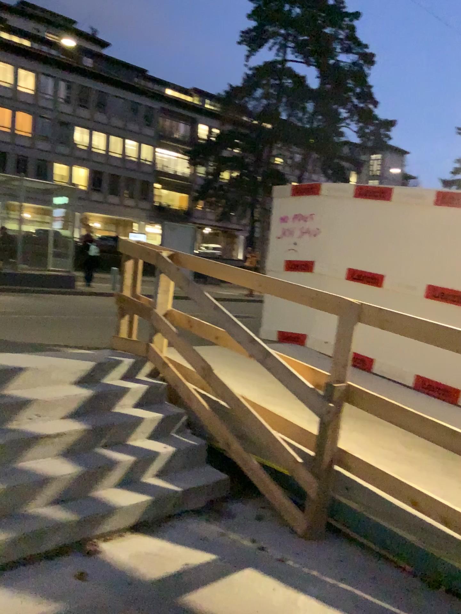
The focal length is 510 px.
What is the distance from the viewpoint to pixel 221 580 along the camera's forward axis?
107 inches

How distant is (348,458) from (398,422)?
0.46 meters

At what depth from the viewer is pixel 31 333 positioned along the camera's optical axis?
432cm

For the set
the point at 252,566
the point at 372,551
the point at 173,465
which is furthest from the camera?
the point at 173,465

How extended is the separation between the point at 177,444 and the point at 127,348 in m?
1.17

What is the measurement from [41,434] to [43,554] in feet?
2.80

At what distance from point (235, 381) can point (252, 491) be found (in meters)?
0.81

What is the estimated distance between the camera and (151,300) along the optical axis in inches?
182

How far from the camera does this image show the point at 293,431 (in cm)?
358

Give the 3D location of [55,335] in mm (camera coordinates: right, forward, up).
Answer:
(-1512, 4410, -308)

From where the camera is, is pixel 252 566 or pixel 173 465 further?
pixel 173 465

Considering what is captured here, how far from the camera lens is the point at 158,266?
4348mm

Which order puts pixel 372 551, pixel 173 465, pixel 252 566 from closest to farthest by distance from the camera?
pixel 252 566, pixel 372 551, pixel 173 465

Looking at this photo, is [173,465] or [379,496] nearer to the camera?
[379,496]

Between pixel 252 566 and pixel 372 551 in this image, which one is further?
pixel 372 551

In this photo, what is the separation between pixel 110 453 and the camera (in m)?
3.50

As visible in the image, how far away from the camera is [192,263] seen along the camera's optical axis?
424 cm

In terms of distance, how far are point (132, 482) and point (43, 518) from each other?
64 centimetres

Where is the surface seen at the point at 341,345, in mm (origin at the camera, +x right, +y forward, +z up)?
(693, 3164, -281)

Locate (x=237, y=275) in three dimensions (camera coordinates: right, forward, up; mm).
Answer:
(60, 3789, 182)

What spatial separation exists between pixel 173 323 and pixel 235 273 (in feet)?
2.70

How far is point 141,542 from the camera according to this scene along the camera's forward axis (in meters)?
2.97

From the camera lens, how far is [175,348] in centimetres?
429
